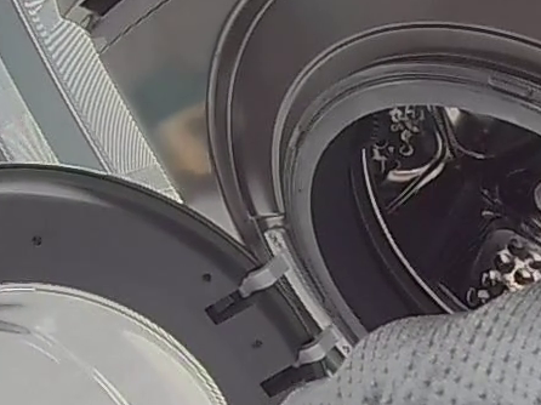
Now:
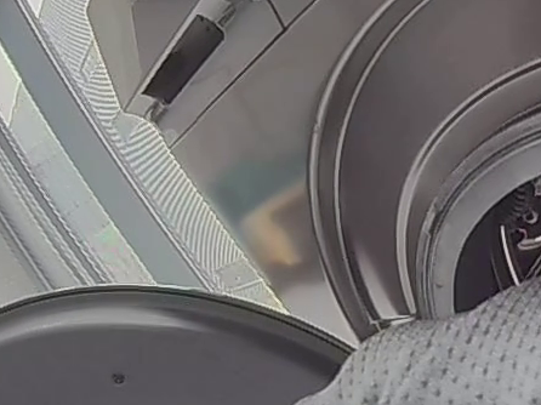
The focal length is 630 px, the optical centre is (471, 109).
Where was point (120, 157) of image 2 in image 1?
[41, 44]
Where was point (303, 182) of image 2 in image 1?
[206, 100]
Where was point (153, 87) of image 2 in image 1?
[89, 2]
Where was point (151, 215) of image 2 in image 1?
[62, 100]
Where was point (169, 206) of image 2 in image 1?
[81, 96]
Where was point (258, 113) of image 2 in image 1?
[174, 37]
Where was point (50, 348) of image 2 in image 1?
out of view
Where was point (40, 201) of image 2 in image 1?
out of view
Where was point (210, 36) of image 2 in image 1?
out of view
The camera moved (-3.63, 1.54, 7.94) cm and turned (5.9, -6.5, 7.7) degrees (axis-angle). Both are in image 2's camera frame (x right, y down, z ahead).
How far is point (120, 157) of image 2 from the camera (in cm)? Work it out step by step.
In image 1: (41, 44)
Lens distortion: too large to triangulate
Depth ≈ 238.1 cm
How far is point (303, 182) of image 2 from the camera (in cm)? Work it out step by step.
In image 1: (206, 100)
Lens distortion: too large to triangulate
Depth ≈ 34.7 cm
